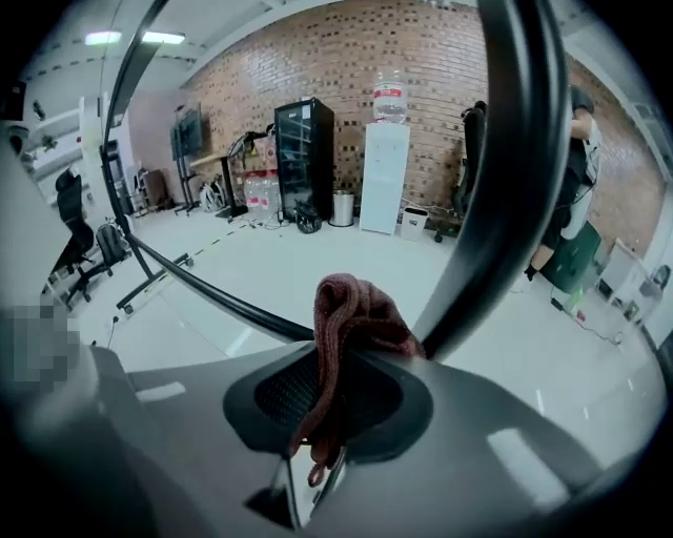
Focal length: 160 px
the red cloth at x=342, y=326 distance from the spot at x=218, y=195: 272.3 cm
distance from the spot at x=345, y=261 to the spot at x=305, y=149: 90.2 cm
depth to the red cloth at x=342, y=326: 9.7 cm
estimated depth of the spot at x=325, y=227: 134.0 cm
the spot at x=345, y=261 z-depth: 93.0 cm
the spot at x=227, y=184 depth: 156.2 cm
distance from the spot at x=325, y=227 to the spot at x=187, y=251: 118.6 cm
